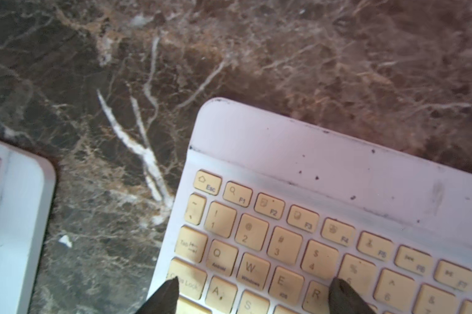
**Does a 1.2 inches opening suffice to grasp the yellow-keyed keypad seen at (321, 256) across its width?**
Yes.

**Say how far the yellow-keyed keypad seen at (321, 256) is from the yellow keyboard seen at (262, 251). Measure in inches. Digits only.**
1.1

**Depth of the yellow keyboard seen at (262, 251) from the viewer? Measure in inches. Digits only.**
3.8

